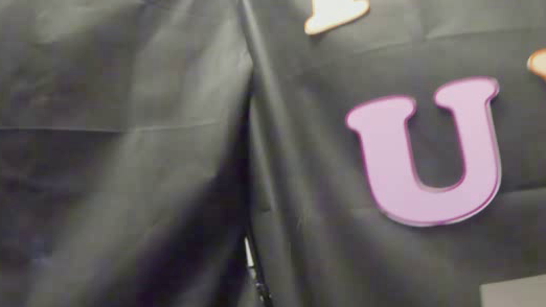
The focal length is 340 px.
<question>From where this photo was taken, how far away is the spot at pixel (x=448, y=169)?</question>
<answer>Approximately 22.5 in.</answer>
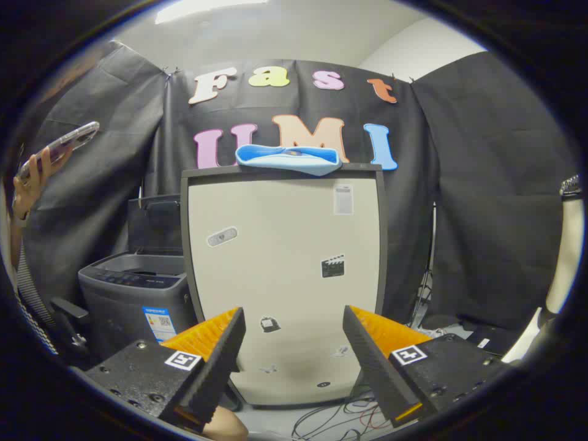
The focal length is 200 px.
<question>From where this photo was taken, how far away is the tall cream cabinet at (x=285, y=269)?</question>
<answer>Approximately 12.4 in.</answer>
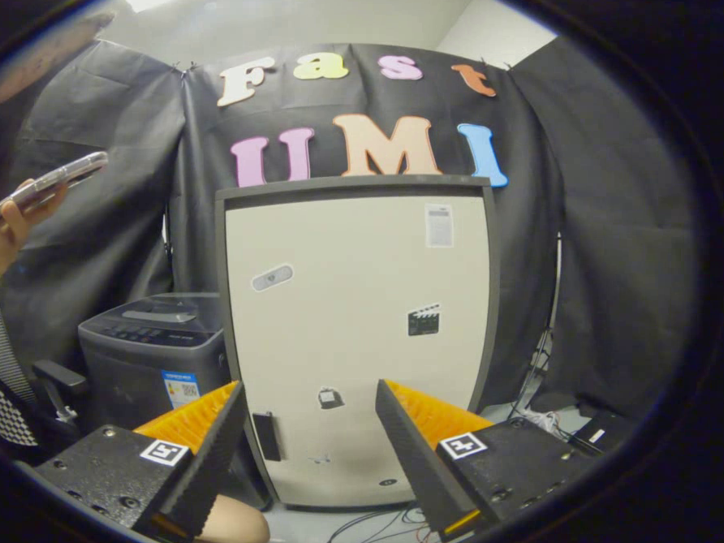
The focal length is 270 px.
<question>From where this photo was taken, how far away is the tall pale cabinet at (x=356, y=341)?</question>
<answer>Approximately 12.1 in.</answer>
